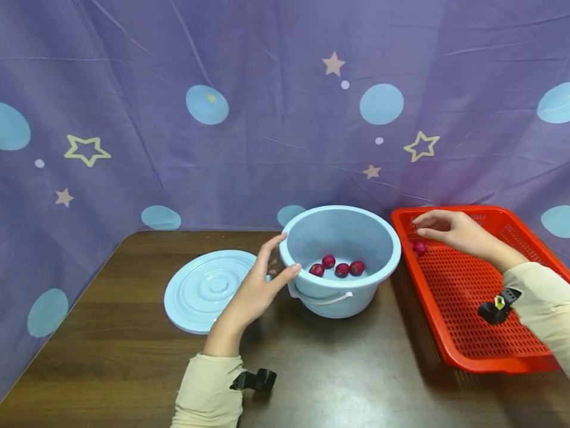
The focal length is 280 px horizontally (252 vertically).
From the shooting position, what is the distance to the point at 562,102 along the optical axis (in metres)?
0.430

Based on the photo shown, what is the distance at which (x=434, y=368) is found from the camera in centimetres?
42.7

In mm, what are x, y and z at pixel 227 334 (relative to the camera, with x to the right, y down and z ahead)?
(-71, 170, 372)

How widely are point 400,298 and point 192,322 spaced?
0.384m

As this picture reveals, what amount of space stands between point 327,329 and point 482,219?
1.393 feet

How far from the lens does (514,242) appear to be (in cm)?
52.9

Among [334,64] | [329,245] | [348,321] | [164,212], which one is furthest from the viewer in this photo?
[164,212]

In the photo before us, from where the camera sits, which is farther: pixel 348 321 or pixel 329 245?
pixel 329 245

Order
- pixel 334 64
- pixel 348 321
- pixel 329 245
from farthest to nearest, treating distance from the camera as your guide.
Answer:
pixel 329 245
pixel 348 321
pixel 334 64

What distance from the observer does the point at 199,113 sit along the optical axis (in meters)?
0.524

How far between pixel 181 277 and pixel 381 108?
0.503 metres

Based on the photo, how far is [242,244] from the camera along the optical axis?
0.679 meters

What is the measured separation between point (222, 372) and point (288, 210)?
387mm

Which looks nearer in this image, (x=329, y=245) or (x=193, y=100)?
(x=193, y=100)

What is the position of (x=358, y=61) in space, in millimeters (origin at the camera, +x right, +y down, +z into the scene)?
(115, -264, 429)

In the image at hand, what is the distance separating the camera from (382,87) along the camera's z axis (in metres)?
0.441

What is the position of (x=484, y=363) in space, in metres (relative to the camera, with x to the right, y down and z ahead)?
(0.252, 0.210, 0.328)

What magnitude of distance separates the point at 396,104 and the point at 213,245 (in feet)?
1.670

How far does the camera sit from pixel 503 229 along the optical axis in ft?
1.783

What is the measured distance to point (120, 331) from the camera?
0.523m

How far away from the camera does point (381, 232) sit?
0.467 meters

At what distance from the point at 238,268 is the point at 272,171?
0.233 meters

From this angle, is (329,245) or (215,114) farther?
(329,245)
